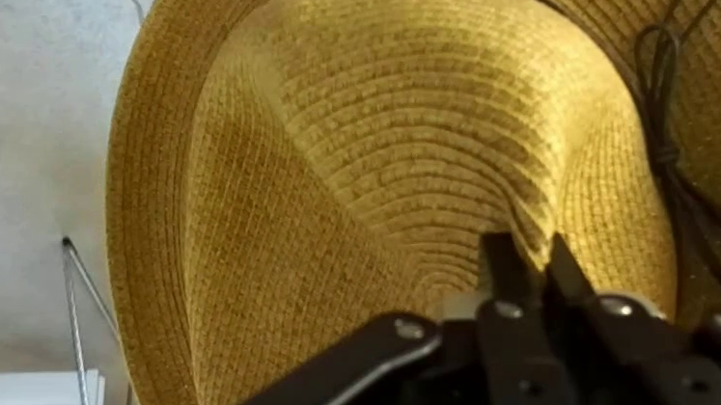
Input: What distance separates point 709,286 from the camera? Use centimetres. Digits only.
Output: 18.2
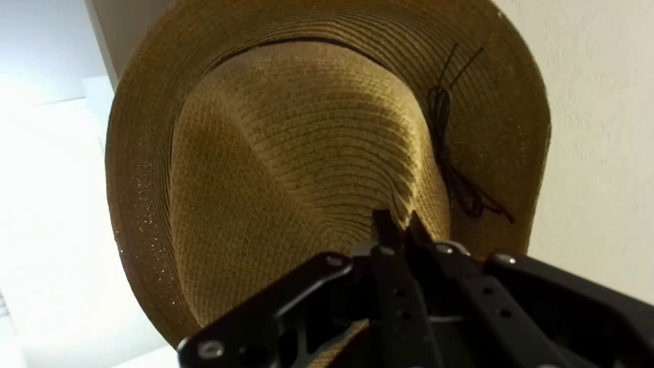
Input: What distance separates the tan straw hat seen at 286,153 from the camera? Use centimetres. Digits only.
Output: 17.2
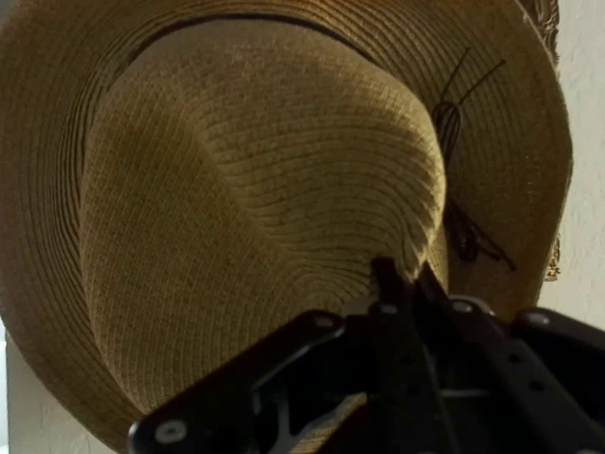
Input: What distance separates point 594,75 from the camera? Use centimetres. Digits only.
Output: 48.4
